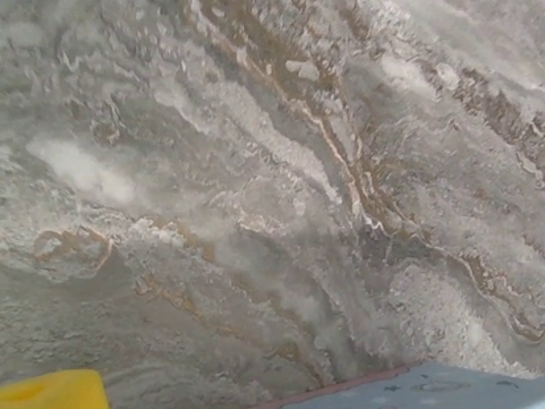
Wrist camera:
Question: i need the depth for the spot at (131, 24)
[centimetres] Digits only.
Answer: 18.3

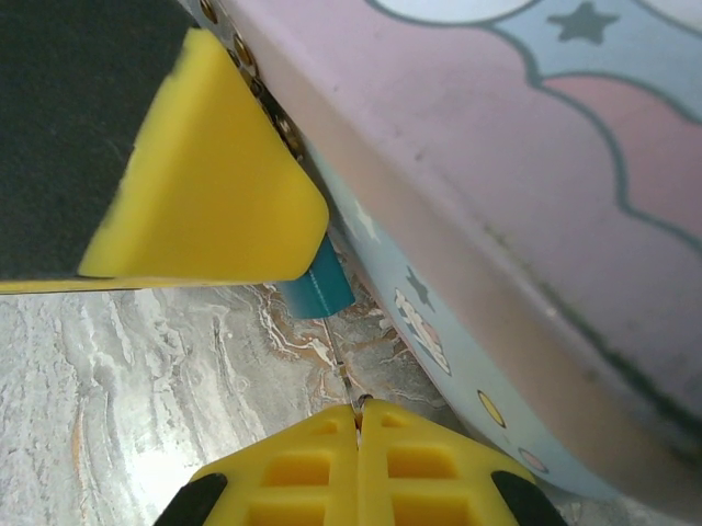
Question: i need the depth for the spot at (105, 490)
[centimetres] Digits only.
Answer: 13.1

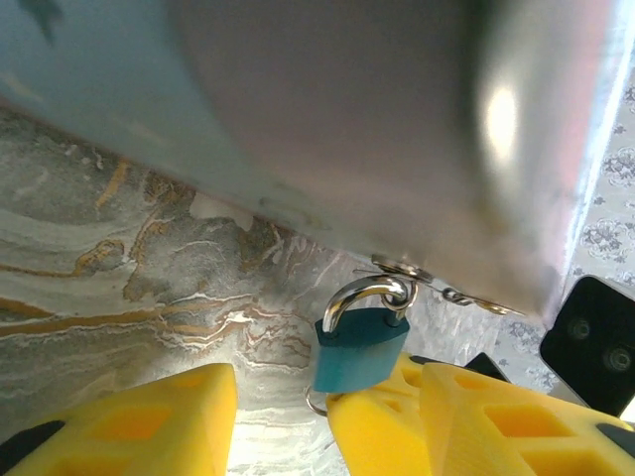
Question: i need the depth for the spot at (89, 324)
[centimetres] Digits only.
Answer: 7.9

